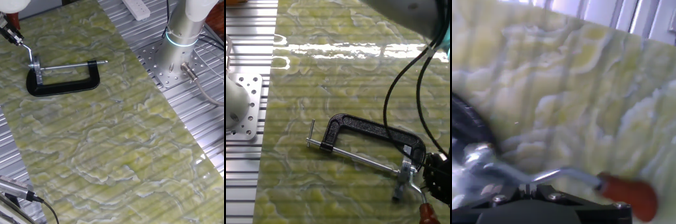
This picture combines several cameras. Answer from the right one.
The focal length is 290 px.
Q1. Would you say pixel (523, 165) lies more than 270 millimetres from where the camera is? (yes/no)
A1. Yes

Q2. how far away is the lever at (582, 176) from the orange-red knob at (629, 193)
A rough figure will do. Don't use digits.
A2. Sixty-seven millimetres

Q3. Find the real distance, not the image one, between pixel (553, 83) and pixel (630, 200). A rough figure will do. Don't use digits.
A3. One hundred eighty-eight millimetres

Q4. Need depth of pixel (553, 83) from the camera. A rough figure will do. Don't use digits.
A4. Four hundred ten millimetres

